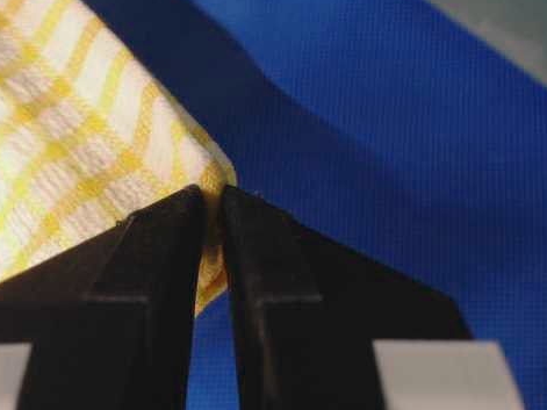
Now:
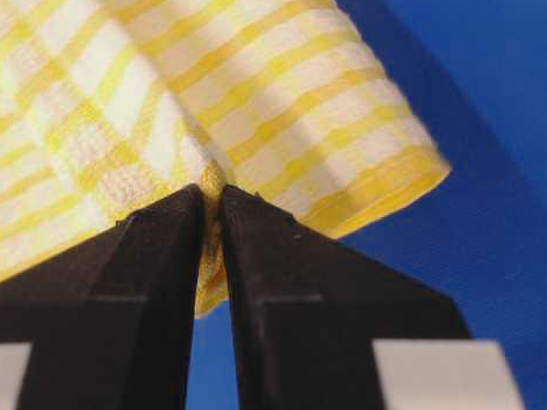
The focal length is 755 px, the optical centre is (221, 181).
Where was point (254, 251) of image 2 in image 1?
on the gripper
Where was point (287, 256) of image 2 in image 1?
on the gripper
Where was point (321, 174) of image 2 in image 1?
out of view
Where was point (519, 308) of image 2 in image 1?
out of view
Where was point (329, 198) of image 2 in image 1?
out of view
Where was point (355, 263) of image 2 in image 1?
on the gripper
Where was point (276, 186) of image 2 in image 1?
out of view
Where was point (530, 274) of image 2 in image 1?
out of view
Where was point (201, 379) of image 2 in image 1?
out of view
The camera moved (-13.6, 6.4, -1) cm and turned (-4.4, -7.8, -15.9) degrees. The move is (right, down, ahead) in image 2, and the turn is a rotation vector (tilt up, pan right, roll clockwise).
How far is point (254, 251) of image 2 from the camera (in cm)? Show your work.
Same point in image 1: it moves with the camera, so can't triangulate
Estimated depth ~ 10.5 cm
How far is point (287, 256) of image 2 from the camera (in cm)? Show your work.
Same point in image 1: it moves with the camera, so can't triangulate
Estimated depth ~ 10.2 cm
